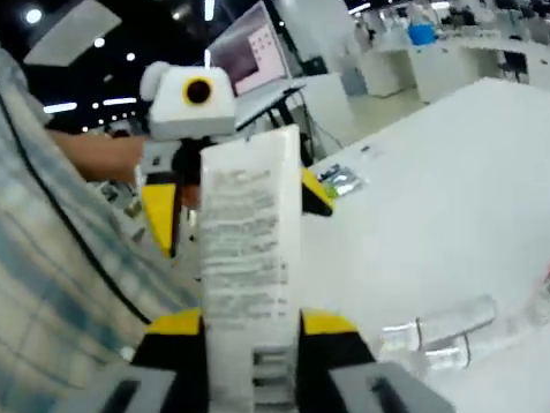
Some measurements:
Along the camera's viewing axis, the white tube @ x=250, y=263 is 0.09 meters out.
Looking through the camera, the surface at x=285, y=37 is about 4.23 meters away.
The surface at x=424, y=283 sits 0.22 meters from the camera.
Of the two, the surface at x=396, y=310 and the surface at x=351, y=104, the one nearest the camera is the surface at x=396, y=310.
